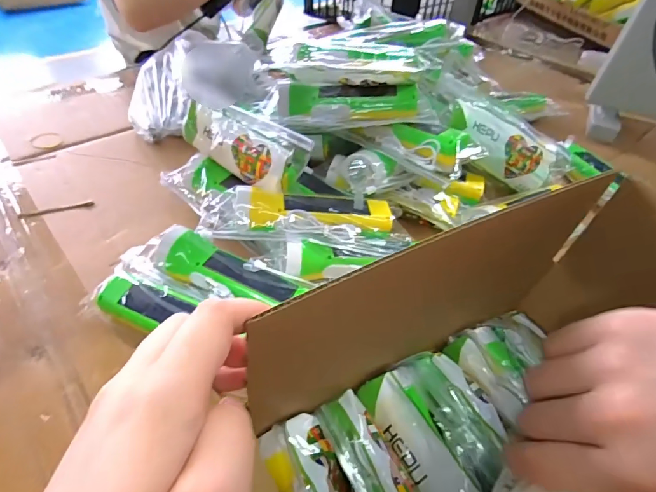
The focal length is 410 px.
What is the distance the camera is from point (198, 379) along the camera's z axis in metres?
0.132

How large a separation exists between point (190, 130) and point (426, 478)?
1.445 ft

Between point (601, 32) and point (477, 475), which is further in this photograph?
point (601, 32)

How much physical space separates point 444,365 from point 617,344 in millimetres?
140

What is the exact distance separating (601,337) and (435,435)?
128mm

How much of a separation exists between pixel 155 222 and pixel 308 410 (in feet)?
1.078

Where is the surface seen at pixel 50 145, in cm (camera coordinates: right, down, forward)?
(-42.9, -15.5, 59.5)

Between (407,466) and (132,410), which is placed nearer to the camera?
(132,410)

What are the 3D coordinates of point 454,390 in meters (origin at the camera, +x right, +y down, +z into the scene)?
(0.091, 0.105, 0.305)

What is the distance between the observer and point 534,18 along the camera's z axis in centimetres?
112.1

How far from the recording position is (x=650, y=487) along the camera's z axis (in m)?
0.166

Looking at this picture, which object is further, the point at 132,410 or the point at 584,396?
the point at 584,396

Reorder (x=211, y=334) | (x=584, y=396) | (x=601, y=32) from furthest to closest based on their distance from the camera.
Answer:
(x=601, y=32) > (x=584, y=396) > (x=211, y=334)

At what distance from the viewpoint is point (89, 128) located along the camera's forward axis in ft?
2.501

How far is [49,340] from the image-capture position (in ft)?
1.183

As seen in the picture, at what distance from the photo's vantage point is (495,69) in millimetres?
955

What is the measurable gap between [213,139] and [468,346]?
0.355 meters

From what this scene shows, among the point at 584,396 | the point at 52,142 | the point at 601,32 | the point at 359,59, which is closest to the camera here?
the point at 584,396

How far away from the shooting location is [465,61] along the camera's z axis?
0.632 meters

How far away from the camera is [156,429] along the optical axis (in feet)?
0.376

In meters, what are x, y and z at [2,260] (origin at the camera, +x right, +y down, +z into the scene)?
(-0.358, 0.017, 0.419)

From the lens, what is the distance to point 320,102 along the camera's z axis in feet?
1.596

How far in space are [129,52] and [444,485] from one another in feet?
3.605
